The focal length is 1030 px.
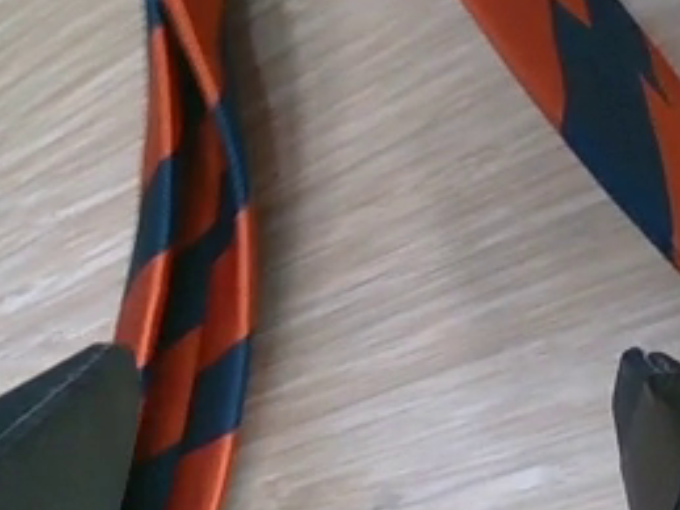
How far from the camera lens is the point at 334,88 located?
25.3cm

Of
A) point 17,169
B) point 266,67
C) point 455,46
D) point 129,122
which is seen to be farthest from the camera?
point 17,169

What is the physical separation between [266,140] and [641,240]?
0.325 feet

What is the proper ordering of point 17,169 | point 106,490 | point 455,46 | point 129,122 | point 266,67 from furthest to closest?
point 17,169
point 129,122
point 266,67
point 455,46
point 106,490

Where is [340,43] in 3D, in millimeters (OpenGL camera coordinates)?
(0, 52, -251)

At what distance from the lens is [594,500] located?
0.762 feet

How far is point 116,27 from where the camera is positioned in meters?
0.285

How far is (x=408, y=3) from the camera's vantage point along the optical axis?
9.46 inches

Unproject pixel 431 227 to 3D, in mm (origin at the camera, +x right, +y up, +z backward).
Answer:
(22, 7, -245)

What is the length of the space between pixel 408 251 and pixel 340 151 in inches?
1.19

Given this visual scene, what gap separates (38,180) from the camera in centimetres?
30.7

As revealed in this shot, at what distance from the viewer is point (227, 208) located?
0.253 m

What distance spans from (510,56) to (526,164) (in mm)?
73

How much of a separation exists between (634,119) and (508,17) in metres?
0.027

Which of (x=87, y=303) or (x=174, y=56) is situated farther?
(x=87, y=303)

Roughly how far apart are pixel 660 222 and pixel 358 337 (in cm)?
11.9

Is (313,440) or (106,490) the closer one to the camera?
(106,490)

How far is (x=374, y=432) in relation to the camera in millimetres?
260

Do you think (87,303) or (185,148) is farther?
(87,303)

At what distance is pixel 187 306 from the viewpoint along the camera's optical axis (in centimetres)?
26.8

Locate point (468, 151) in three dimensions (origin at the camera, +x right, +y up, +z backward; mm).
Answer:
(30, 24, -238)

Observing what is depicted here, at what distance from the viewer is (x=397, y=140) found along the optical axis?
0.808 feet

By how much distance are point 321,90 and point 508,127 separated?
0.050m
